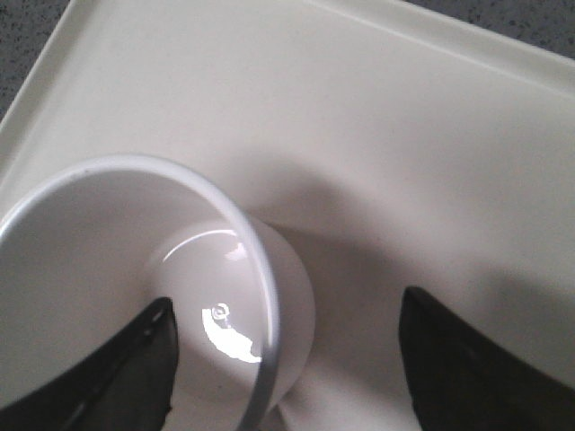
### For this image, determine the depth of pixel (75, 53). A rough figure will do. Don't use digits.
twenty-four centimetres

### Need depth of pixel (479, 64) from the camera. A rough figure will do. Don't use digits.
nineteen centimetres

### Checking: how far is pixel (331, 126) from pixel (564, 168)? A rough figure will do. Don't use digits.
nine centimetres

### Pixel (564, 168) nearer to the lens than pixel (234, 162)?
yes

### What distance is pixel (420, 263) from the camera at? A rough figure will do. Don't use digits.
eighteen centimetres

### What distance is pixel (331, 126) from the camera at? A rough figure will do. Don't use digits.
twenty centimetres

### In this picture, how far from the camera is pixel (130, 32)? A rough figure will do. Don't use digits.
twenty-three centimetres

